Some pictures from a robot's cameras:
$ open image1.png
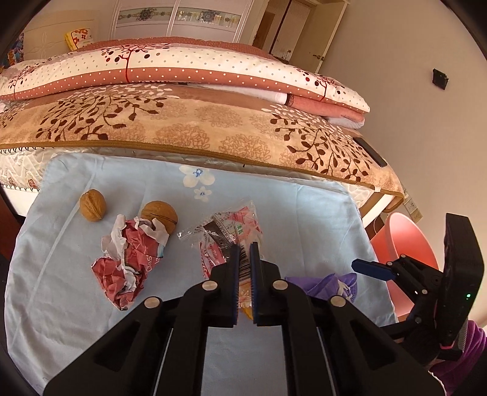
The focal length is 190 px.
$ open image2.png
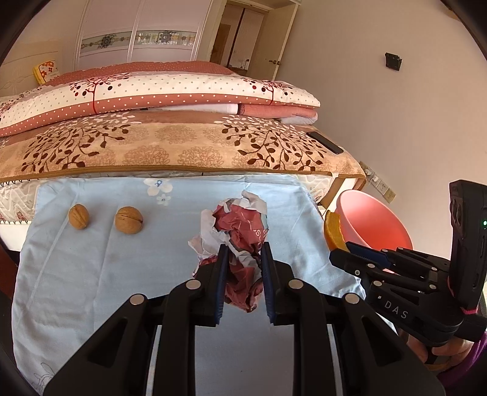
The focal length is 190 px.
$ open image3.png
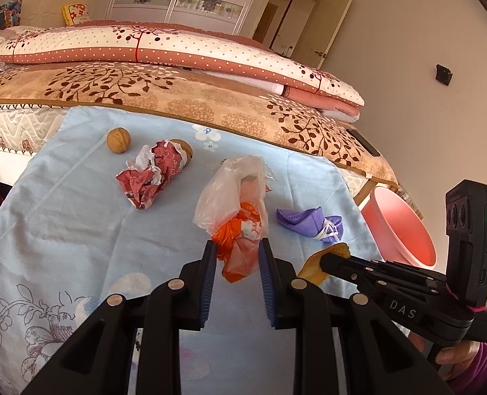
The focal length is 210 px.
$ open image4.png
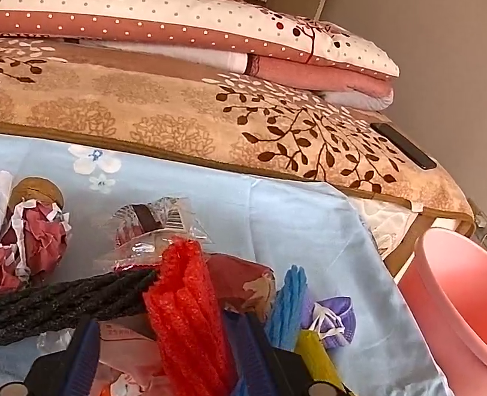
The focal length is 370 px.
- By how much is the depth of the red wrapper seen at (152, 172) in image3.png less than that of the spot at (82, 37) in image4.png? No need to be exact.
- 0.38 m.
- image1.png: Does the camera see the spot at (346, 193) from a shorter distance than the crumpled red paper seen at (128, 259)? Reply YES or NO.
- NO.
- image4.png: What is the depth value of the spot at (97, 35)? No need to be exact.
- 0.56 m.
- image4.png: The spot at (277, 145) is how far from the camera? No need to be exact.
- 0.50 m.
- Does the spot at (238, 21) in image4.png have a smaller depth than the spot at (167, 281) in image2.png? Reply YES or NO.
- NO.
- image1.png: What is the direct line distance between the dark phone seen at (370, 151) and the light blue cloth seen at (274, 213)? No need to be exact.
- 0.54 m.
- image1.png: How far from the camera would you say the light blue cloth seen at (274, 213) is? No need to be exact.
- 0.25 m.
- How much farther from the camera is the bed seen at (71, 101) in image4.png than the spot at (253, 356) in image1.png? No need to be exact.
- 0.28 m.
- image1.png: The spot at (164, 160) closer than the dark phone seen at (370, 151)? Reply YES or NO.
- YES.
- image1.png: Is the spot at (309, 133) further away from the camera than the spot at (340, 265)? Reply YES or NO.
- YES.
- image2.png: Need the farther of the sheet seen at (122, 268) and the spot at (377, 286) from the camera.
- The sheet seen at (122, 268).
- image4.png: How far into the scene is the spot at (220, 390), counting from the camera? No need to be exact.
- 0.12 m.
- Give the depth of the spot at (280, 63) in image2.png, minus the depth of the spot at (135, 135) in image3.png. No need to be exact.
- 1.83 m.
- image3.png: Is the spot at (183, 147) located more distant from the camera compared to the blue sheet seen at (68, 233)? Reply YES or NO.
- YES.
